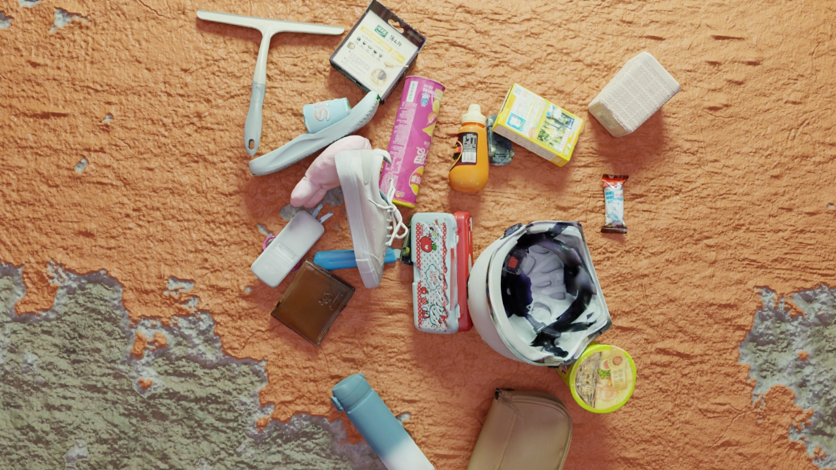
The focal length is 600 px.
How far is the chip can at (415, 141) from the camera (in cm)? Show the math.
Edges: (426, 78), (394, 203)
Physical span across the line of sight ~ 21.7 cm
Apparent span = sqrt((426 - 394)**2 + (203 - 78)**2) = 129 px
Distance from the camera = focal length * physical span / apparent span = 600 * 21.7 / 129 = 100.9 cm
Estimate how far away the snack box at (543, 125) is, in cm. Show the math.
Edges: (502, 106), (575, 145)
Physical span across the line of sight ~ 14.1 cm
Apparent span = sqrt((575 - 502)**2 + (145 - 106)**2) = 83 px
Distance from the camera = focal length * physical span / apparent span = 600 * 14.1 / 83 = 101.9 cm
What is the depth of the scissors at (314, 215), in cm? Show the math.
Edges: (332, 213), (292, 269)
Physical span across the line of sight ~ 11.9 cm
Apparent span = sqrt((332 - 292)**2 + (269 - 213)**2) = 69 px
Distance from the camera = focal length * physical span / apparent span = 600 * 11.9 / 69 = 103.5 cm
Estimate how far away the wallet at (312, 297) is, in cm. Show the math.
Edges: (331, 273), (293, 331)
Physical span across the line of sight ~ 11.6 cm
Apparent span = sqrt((331 - 293)**2 + (331 - 273)**2) = 69 px
Distance from the camera = focal length * physical span / apparent span = 600 * 11.6 / 69 = 100.9 cm
